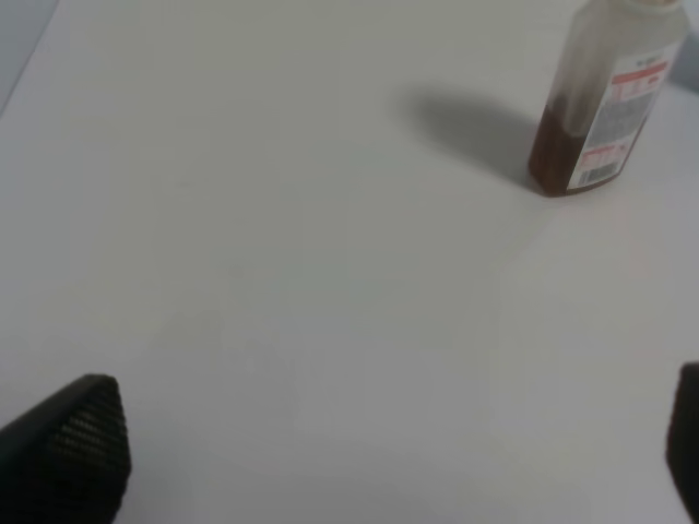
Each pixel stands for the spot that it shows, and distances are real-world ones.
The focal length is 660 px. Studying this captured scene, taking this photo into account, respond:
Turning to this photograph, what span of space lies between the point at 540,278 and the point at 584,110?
0.325 feet

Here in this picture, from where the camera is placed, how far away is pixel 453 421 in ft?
1.127

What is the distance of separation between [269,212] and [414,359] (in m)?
0.139

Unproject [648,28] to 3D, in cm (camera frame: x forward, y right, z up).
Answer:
(32.4, 14.5, 11.1)

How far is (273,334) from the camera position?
1.235 feet

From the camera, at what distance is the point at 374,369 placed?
36.3 cm

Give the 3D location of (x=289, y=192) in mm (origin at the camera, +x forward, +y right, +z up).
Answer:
(439, -39, 44)

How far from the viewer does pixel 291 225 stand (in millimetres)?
423

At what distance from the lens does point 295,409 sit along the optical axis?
1.142 feet

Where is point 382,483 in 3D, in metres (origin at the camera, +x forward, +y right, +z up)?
(0.323, 0.017, -0.109)

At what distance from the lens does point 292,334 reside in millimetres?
376

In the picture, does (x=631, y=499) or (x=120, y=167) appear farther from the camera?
(x=120, y=167)

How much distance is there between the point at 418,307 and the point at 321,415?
0.087m

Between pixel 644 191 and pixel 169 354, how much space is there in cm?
31.4

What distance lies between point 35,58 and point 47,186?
147 millimetres

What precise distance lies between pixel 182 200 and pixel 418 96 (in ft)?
0.616

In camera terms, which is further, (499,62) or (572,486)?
(499,62)

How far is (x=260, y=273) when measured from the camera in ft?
1.318

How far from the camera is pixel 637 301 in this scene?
387 millimetres

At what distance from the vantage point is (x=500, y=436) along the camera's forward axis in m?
0.339
